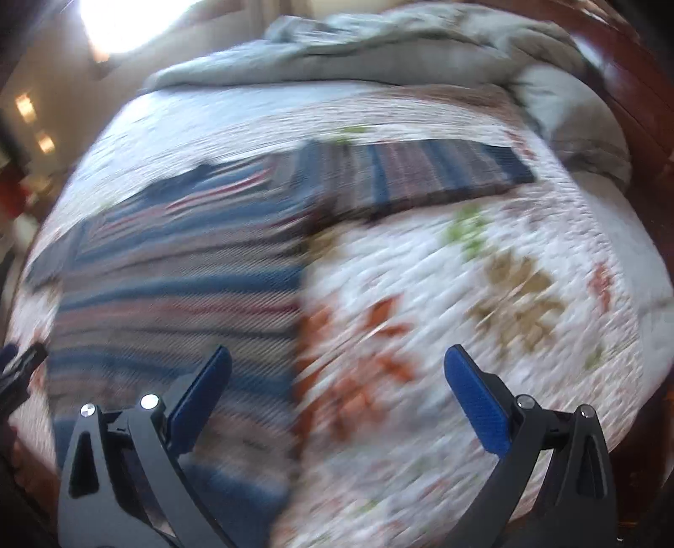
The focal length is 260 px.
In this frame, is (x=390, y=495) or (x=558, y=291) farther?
(x=558, y=291)

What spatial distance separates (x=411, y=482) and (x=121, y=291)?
43.4 centimetres

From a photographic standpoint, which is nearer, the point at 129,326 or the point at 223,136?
the point at 129,326

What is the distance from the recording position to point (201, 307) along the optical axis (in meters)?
0.261

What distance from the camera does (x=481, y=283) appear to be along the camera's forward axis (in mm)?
257

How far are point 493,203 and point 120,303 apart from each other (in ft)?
1.834

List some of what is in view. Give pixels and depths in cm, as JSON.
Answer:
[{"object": "bare quilt", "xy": [463, 316], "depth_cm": 24.1}]

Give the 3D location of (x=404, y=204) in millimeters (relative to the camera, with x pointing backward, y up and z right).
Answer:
(-318, 93, 85)

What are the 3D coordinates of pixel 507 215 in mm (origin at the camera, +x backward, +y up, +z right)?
(-307, 87, 241)

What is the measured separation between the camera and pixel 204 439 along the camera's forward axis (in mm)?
193

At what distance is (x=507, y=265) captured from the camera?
26.5cm

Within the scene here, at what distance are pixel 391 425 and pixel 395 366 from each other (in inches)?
2.25

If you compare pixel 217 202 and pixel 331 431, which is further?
pixel 217 202

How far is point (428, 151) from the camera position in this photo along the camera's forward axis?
0.382 meters

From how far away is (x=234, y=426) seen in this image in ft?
0.663

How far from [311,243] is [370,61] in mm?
592

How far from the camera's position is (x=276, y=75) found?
65.1 cm

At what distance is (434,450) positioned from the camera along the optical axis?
19.0cm
